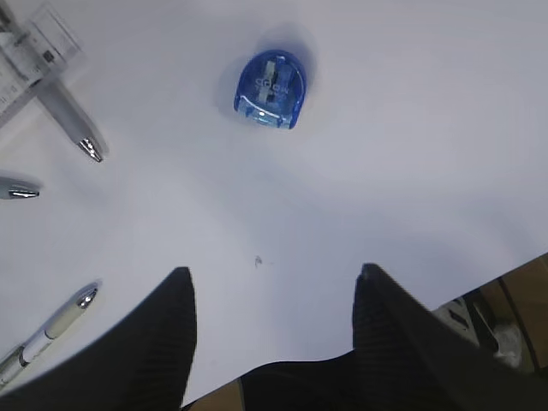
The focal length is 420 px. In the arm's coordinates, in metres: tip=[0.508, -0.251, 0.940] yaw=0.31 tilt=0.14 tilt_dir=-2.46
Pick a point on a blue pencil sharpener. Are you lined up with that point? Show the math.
Blue pencil sharpener: pixel (271, 88)
Where the gripper would land: (297, 123)
Gap right in the image ≈ -0.014 m
Gap up in the image ≈ 0.023 m
Image right, in the arm's axes = (cos(yaw), sin(yaw)) = (cos(0.31), sin(0.31)) = (0.952, 0.305)
Image up, in the arm's axes = (-sin(yaw), cos(yaw)) = (-0.305, 0.952)
Move = gap right × image right + gap up × image up = -0.014 × (0.952, 0.305) + 0.023 × (-0.305, 0.952) = (-0.020, 0.018) m
Target = tip + move = (0.508, -0.251) + (-0.020, 0.018) = (0.488, -0.233) m
Distance to move = √((-0.020)² + 0.018²) = 0.027 m
Lined up (within 0.02 m)? 0.027 ≥ 0.02, so no
